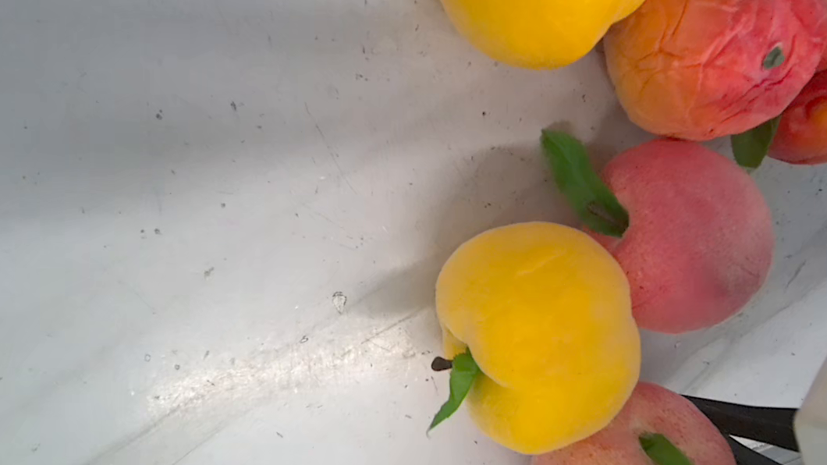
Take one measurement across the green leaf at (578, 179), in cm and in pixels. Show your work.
Physical span ≈ 5.1 cm
Opposite edges: (545, 129), (616, 236)
Apparent span = √((616 - 545)² + (236 - 129)²) = 128 px
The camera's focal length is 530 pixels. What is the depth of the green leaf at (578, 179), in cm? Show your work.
Depth = focal length × physical span / apparent span = 530 × 5.1 / 128 = 21.1 cm
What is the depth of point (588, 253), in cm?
17.8
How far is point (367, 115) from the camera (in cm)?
19.9
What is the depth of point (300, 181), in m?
0.196
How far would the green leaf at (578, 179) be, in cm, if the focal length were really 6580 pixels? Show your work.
Depth = focal length × physical span / apparent span = 6580 × 5.1 / 128 = 262.2 cm
